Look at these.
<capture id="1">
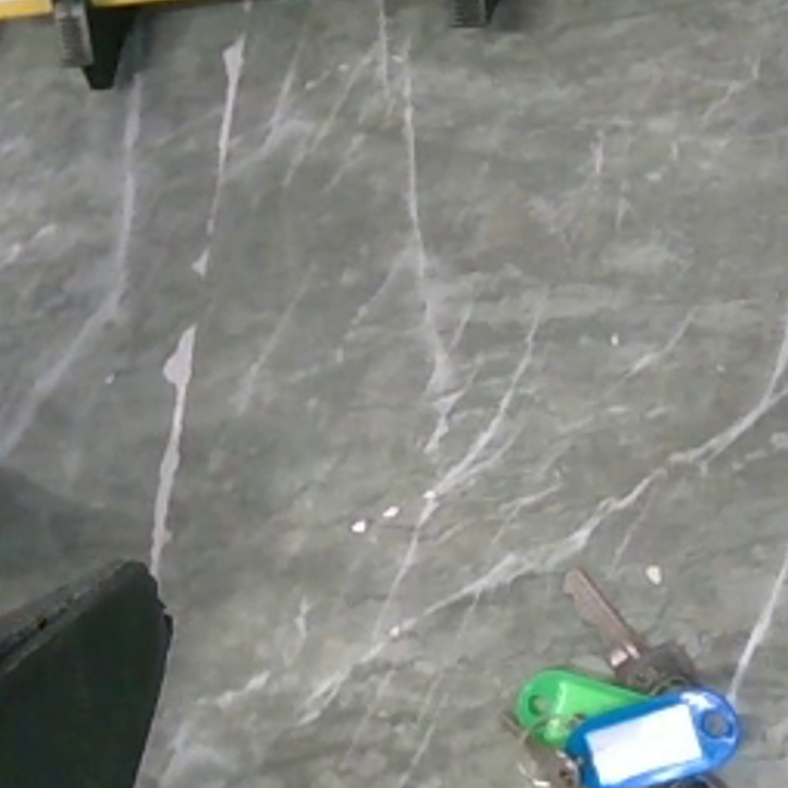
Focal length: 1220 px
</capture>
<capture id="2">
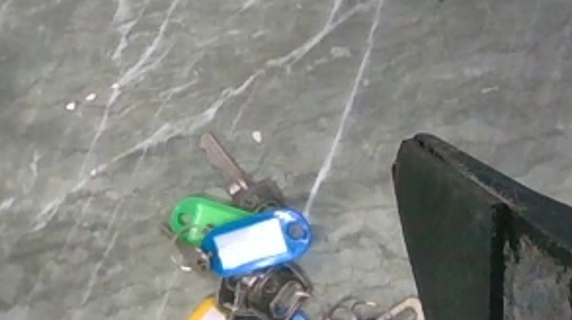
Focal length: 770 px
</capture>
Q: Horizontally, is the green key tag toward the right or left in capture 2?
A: Left.
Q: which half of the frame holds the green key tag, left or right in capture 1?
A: Right.
